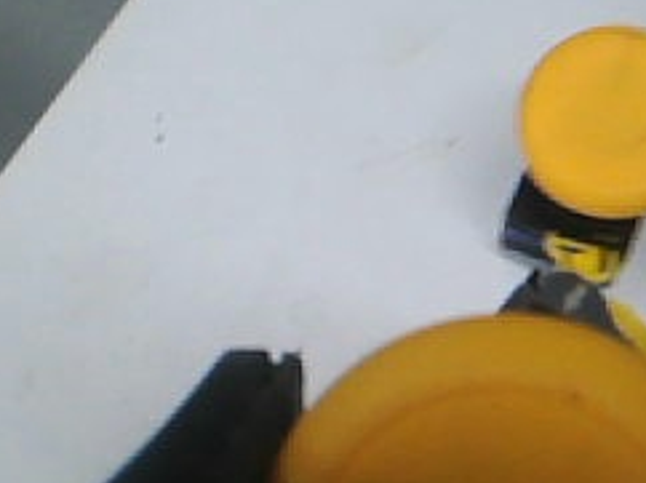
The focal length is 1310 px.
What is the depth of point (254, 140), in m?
0.32
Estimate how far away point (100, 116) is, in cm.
31.5
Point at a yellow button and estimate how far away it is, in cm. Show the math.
Position in the image: (617, 102)
Endpoints: (616, 28), (616, 217)
Apparent span = 217 − 28 = 189 px
Real span ≈ 3.6 cm
Depth = focal length × real span ÷ apparent span = 1310 × 3.6 ÷ 189 = 25.0 cm
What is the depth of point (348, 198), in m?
0.31
